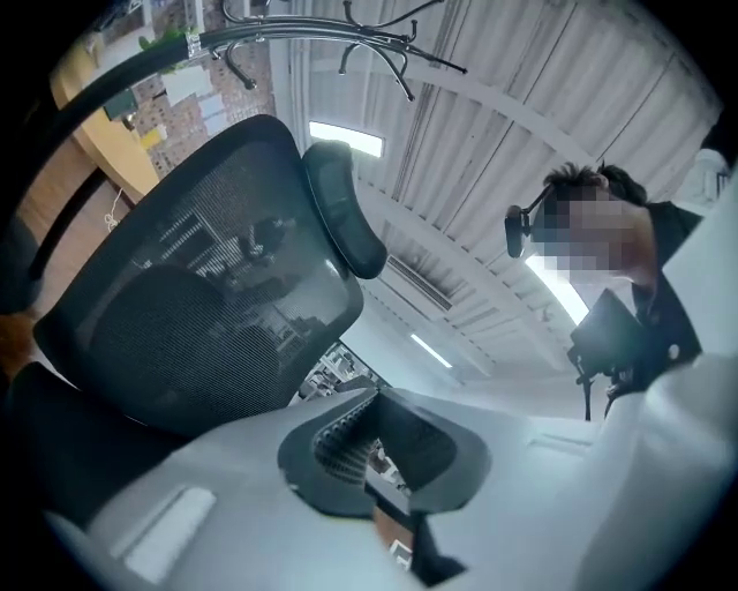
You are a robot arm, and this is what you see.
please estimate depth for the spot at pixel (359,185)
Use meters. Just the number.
2.429
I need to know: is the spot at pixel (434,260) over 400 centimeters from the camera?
no
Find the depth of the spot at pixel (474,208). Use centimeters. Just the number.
166.9
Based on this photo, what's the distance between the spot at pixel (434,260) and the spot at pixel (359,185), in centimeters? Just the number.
166.5
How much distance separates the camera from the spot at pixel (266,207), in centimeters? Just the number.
25.2
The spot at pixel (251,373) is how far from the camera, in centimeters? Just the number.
27.2
